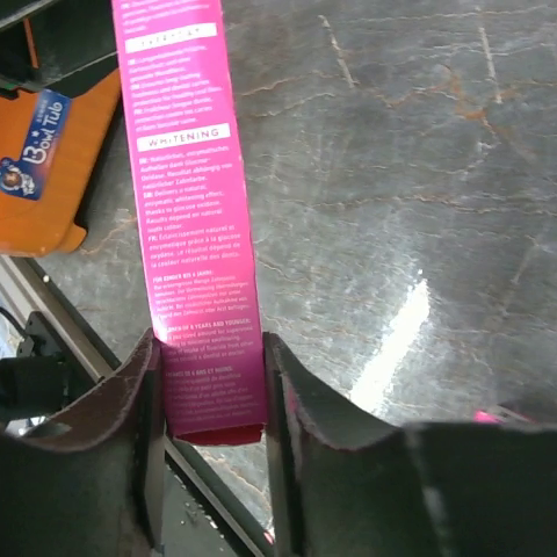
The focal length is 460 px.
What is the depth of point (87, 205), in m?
0.494
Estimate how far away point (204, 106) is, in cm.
12.6
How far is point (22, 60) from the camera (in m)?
0.190
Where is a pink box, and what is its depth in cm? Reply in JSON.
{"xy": [176, 89], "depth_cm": 12.7}
